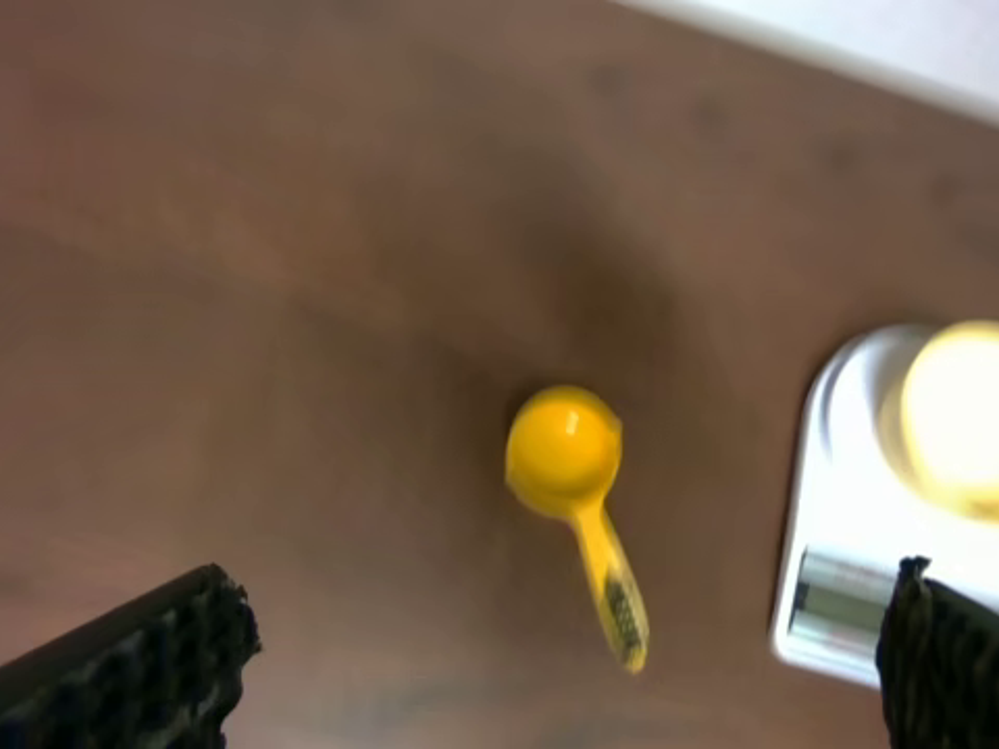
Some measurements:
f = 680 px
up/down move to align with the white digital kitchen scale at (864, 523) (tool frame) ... 7.3 inches down
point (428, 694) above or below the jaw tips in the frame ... below
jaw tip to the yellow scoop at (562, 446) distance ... 11.6 inches
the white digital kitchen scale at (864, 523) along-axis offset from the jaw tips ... 10.0 inches
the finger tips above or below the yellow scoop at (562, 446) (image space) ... below
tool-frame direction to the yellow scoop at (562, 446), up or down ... down
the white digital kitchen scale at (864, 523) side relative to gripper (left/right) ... right
